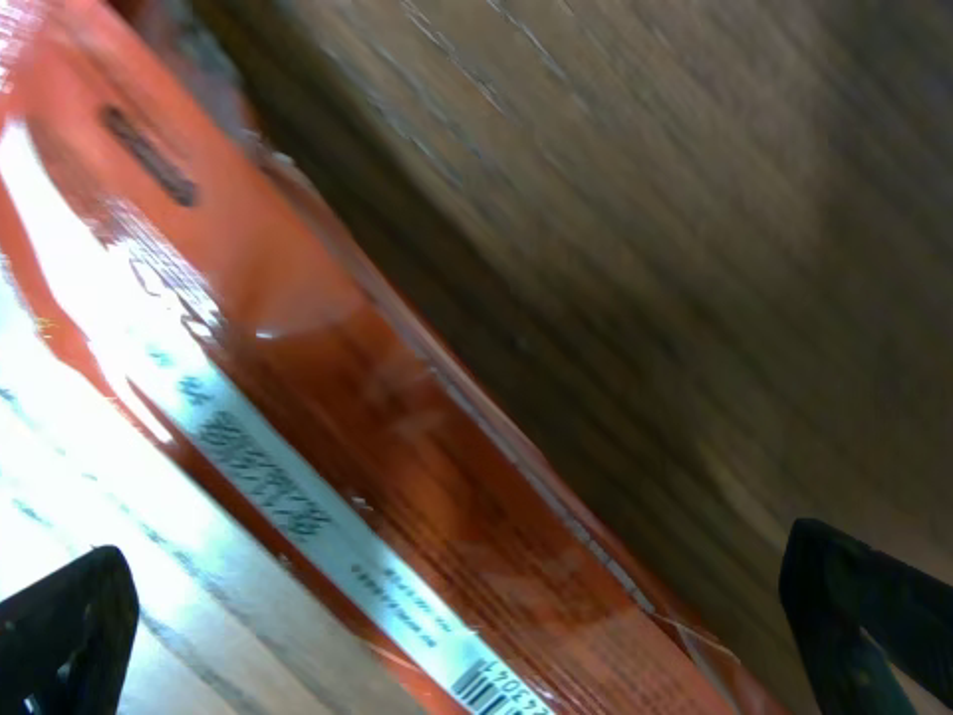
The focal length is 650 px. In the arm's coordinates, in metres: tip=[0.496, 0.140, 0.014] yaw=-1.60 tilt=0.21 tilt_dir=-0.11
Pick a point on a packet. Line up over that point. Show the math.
Packet: at (205, 294)
Going straight down, the gripper lands at: (439, 591)
Error right in the picture ≈ -0.030 m
Error up in the picture ≈ 0.044 m
Picture right, in the arm's axes = (cos(yaw), sin(yaw)) = (cos(-1.60), sin(-1.60)) = (-0.029, -1.000)
Picture up, in the arm's axes = (-sin(yaw), cos(yaw)) = (1.000, -0.029)
Move = error right × picture right + error up × picture up = -0.030 × (-0.029, -1.000) + 0.044 × (1.000, -0.029) = (0.045, 0.029) m
Target = tip + move = (0.496, 0.140) + (0.045, 0.029) = (0.541, 0.169) m
Distance to move = √(0.045² + 0.029²) = 0.054 m
Lined up before moving (within 0.02 m)? 0.054 ≥ 0.02, so no
